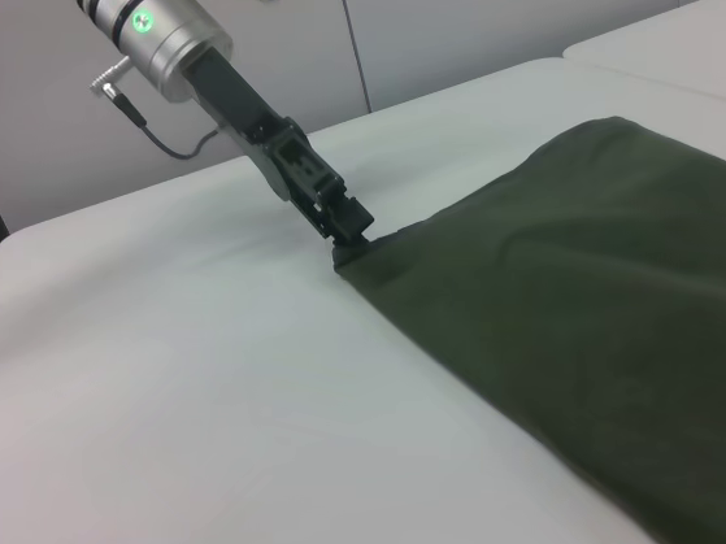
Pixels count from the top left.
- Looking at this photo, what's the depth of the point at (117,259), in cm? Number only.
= 63.1
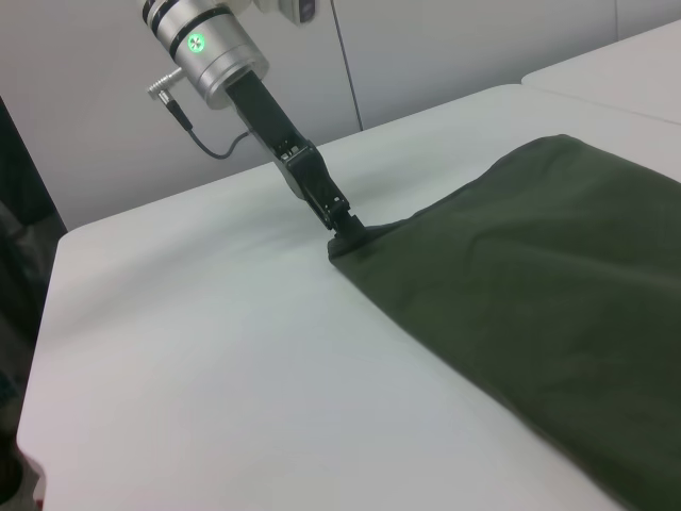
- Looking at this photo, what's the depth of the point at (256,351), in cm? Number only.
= 43.6
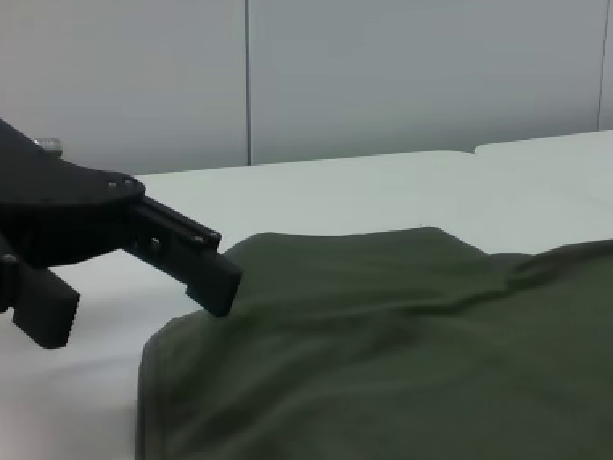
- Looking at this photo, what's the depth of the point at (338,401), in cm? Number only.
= 42.5
